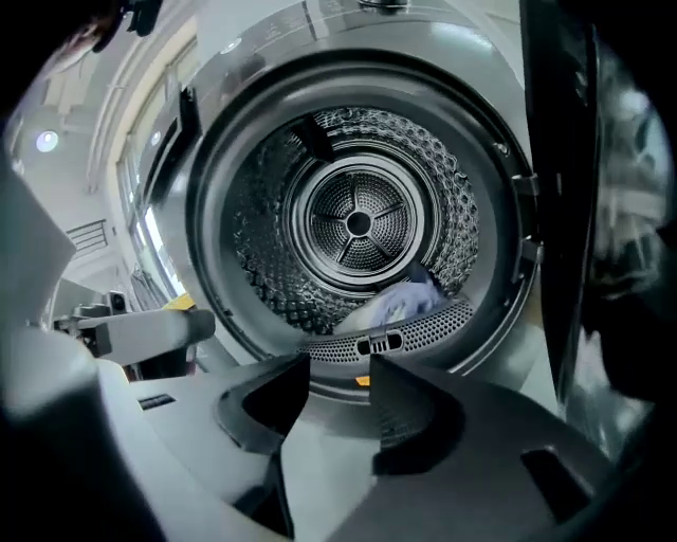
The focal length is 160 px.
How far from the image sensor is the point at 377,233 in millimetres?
619

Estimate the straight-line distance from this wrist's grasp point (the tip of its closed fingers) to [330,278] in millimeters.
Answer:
579

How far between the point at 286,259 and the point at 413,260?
0.502 m

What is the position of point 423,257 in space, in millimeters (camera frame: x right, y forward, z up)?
(346, 594, 73)

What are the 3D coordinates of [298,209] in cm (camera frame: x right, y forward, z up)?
(-15.1, 59.3, 26.3)

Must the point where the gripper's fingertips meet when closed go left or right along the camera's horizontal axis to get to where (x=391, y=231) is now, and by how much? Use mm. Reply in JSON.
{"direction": "right", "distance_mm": 224}

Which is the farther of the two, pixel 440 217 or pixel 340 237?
pixel 340 237

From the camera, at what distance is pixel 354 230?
0.630 m

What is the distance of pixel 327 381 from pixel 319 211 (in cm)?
57.5

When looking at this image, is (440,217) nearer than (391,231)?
Yes

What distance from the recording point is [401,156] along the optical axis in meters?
0.457

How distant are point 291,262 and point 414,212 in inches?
20.25

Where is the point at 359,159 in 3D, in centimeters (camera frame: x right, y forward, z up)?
(8.0, 50.5, 42.5)

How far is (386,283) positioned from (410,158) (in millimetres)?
481

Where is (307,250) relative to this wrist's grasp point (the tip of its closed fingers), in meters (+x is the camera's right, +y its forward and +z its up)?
(-0.117, 0.547, 0.159)

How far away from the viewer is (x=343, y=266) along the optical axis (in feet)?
2.247

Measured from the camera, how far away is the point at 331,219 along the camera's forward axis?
0.622m

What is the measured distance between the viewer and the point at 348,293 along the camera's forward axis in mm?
676

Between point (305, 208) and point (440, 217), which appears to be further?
point (305, 208)

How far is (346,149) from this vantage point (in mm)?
487

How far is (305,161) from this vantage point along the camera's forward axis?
503 mm

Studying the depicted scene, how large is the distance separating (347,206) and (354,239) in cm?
13.5

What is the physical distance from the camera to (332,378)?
259mm

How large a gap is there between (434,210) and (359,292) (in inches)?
17.25
